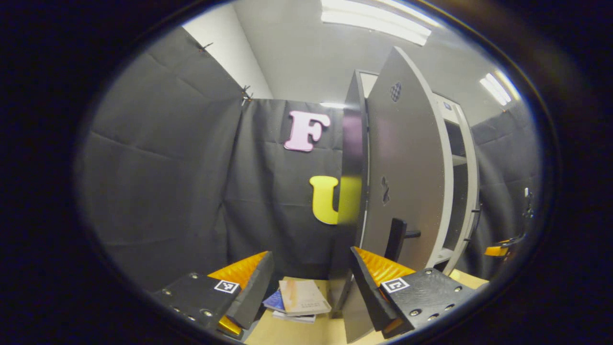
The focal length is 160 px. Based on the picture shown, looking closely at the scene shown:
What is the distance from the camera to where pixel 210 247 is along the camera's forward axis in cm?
63.3

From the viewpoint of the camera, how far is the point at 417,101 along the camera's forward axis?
7.08 inches

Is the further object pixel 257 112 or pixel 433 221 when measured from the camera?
pixel 257 112

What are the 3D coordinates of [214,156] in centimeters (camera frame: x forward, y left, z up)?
(74.3, 51.5, 11.5)

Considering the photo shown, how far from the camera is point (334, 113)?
0.987 m

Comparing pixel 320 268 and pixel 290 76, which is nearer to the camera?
pixel 320 268

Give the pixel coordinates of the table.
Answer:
(297, 330)

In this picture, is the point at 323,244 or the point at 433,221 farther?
the point at 323,244

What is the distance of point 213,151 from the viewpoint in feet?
2.409

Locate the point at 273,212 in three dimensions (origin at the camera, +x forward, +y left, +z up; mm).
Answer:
(843, 194, -246)

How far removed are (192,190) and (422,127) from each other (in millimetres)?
868

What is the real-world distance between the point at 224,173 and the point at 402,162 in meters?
0.889

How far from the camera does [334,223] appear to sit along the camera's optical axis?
0.836m

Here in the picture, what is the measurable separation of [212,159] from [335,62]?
178.2cm

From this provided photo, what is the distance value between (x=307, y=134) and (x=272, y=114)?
0.297 meters

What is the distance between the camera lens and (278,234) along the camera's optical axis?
0.825 m

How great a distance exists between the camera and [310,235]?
0.836 m

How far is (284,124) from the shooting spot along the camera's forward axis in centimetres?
94.2
